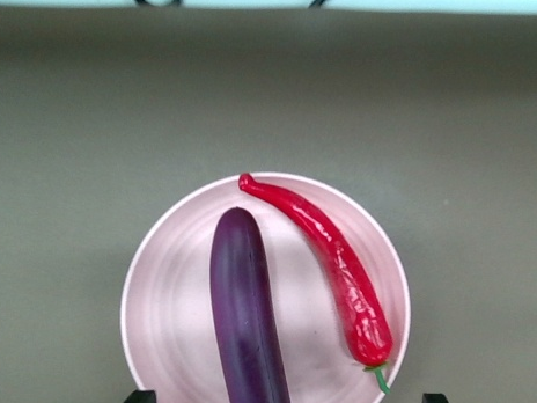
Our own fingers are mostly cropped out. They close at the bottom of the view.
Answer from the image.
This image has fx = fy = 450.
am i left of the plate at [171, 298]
No.
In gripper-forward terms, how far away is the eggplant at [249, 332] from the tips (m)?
0.113 m.
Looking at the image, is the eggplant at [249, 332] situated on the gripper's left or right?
Left.
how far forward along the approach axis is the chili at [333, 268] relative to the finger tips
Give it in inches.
6.5 in.
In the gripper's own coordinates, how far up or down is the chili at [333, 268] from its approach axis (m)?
Up by 0.022 m.
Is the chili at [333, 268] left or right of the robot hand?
Right.
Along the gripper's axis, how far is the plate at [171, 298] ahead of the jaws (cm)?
15.5 cm.
